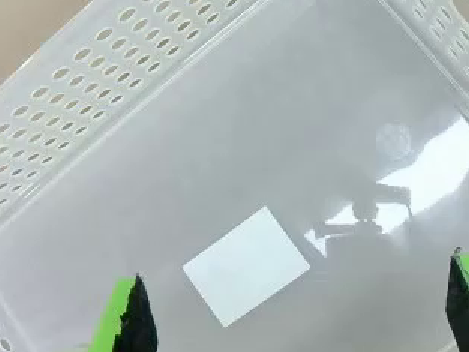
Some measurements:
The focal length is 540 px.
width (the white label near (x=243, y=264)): 3.5 centimeters
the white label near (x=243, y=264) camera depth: 24.2 centimeters
